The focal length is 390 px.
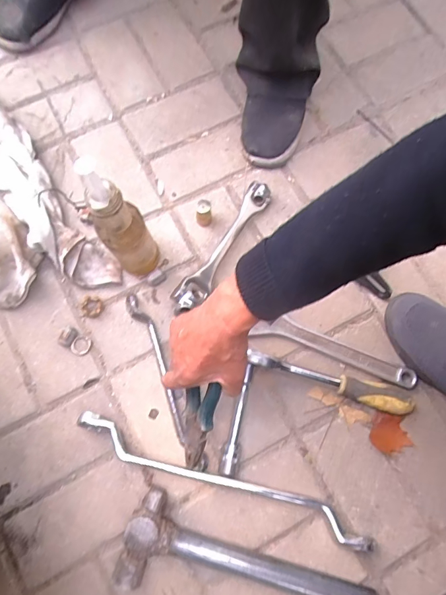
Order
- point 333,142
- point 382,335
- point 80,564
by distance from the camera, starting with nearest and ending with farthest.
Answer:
point 80,564 → point 382,335 → point 333,142

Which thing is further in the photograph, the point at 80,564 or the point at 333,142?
the point at 333,142

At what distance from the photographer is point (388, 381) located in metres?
0.57

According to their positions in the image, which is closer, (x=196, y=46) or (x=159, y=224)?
(x=159, y=224)

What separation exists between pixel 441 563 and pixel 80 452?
50.0cm

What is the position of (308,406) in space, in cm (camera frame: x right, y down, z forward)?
(12.1, 15.3, 55.9)

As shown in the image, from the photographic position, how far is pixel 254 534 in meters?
0.51

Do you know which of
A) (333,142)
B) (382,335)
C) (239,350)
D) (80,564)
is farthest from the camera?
(333,142)

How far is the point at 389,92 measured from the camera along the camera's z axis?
0.69 metres

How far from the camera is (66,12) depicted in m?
0.74

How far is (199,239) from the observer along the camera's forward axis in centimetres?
62.6

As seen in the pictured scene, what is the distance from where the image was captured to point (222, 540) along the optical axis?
51.1 cm

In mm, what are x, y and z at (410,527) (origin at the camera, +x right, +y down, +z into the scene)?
(248, 305, 524)

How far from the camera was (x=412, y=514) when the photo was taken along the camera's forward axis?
1.740ft

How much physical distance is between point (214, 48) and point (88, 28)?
249mm

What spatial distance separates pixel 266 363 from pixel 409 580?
33.1 centimetres

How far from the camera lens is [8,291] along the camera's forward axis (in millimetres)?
570

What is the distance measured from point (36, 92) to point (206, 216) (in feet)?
1.29

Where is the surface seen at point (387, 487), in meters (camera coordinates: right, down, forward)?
(0.223, 0.258, 0.536)

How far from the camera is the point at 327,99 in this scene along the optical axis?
68.7 centimetres

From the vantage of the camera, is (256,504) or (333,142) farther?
(333,142)

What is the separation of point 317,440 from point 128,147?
552 mm

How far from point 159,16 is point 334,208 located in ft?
2.29
